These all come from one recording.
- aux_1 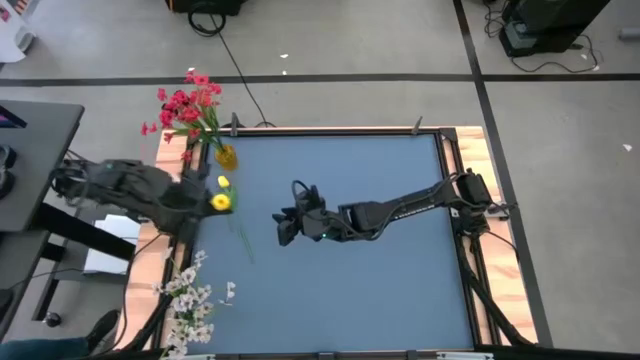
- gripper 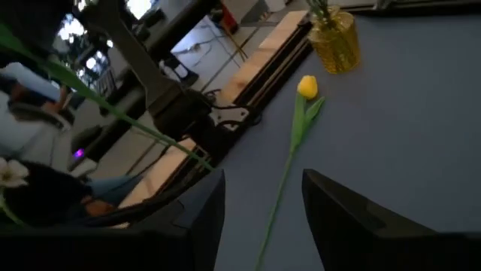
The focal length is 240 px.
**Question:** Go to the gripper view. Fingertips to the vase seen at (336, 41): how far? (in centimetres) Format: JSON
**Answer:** {"value_cm": 35.1}

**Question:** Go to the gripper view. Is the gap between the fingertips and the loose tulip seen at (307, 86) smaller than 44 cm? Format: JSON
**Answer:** {"value": true}

